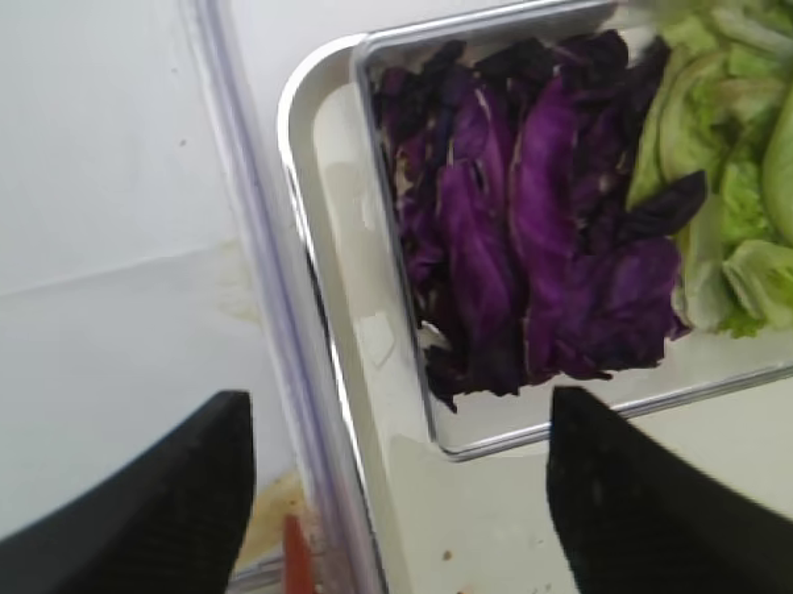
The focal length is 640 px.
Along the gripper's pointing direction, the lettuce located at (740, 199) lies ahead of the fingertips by 129mm.
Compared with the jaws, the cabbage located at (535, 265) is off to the right.
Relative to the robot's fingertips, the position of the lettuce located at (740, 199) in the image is higher.
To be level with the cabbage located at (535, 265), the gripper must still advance 99mm.
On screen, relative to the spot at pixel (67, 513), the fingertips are higher.
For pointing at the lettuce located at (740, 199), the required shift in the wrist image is up.
